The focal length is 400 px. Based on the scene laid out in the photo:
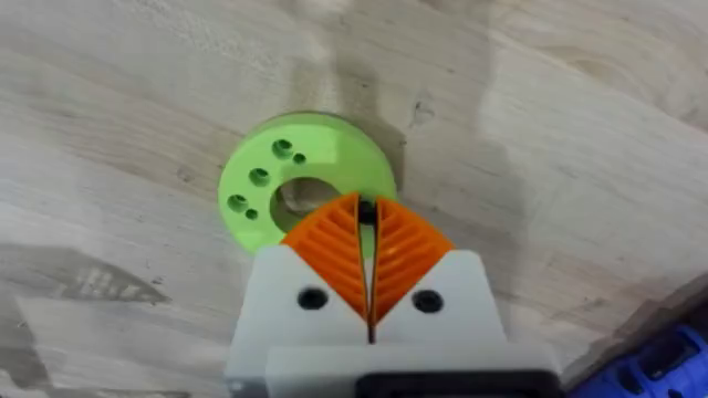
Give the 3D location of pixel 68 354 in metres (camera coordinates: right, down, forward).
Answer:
(-0.207, 0.115, 0.287)

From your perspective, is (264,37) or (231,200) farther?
(231,200)

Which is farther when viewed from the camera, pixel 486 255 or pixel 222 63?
pixel 486 255

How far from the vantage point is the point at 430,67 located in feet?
0.599

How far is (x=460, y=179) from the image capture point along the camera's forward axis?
21.2 centimetres

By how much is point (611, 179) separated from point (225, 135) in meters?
0.200

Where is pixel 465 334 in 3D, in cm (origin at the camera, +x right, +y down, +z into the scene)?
(3.1, 4.1, 11.8)

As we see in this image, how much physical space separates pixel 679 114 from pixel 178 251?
0.273 m

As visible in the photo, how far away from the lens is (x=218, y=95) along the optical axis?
0.621 feet

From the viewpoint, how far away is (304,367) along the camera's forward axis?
0.331ft

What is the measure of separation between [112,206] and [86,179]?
19mm

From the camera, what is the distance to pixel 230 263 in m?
0.243

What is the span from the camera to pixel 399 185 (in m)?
0.214

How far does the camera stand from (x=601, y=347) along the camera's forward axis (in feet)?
0.922

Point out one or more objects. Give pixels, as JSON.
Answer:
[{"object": "lime-green ring", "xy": [304, 181]}]

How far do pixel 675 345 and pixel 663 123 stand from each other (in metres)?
0.144

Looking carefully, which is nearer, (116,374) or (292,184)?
(292,184)

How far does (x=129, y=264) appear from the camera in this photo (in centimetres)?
24.3
